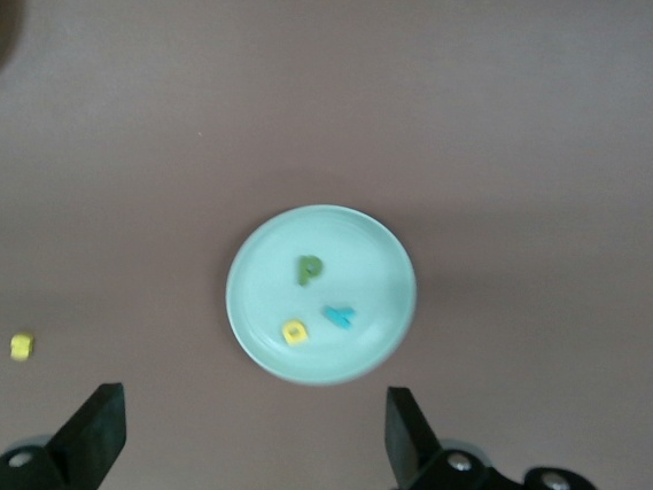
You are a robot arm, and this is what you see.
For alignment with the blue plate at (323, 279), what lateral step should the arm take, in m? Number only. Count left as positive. -0.051
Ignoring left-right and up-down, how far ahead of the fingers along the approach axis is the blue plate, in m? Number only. 0.317
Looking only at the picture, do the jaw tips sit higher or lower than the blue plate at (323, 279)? lower
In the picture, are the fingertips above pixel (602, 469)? yes
